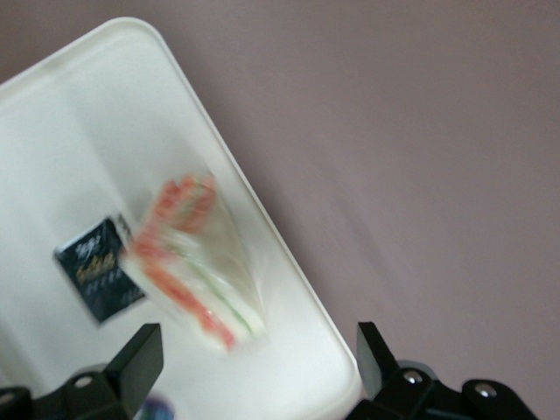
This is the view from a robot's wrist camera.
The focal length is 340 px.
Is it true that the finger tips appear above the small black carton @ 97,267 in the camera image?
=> no
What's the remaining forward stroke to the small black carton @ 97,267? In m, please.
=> 0.108m
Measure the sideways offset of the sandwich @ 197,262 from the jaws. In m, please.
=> 0.045m left
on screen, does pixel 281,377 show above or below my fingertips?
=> below
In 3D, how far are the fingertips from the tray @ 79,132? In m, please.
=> 0.244m
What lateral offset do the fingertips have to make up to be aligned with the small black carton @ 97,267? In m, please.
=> 0.137m left
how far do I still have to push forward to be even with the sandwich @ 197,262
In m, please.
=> 0.057m
